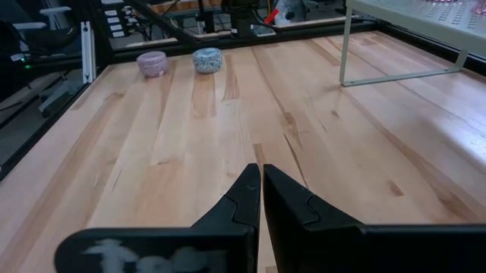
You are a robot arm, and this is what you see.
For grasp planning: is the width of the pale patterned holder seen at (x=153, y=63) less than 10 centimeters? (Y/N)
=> Y
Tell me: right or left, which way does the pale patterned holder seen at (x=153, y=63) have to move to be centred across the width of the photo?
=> right
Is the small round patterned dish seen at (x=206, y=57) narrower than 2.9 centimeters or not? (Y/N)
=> N
